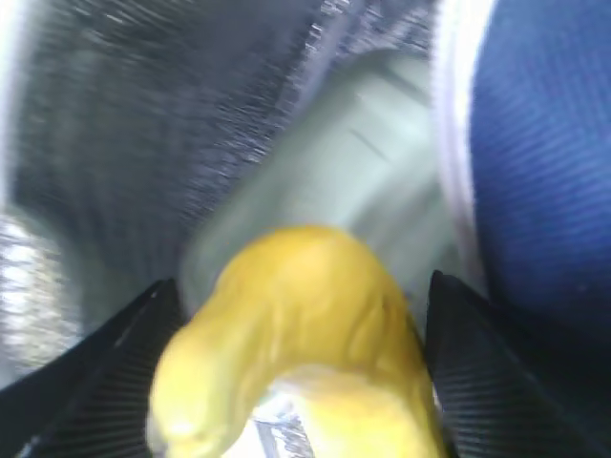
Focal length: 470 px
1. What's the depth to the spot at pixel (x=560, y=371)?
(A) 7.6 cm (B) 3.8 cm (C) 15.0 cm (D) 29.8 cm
(A) 7.6 cm
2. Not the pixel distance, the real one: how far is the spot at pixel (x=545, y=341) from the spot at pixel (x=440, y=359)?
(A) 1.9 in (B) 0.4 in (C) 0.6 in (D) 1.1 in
(D) 1.1 in
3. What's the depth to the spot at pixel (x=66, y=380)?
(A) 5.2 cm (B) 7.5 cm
(B) 7.5 cm
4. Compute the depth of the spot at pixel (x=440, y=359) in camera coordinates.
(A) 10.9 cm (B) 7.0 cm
(A) 10.9 cm
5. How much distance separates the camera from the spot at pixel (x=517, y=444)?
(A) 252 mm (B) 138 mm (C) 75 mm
(C) 75 mm
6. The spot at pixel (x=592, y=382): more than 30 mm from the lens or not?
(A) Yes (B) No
(A) Yes
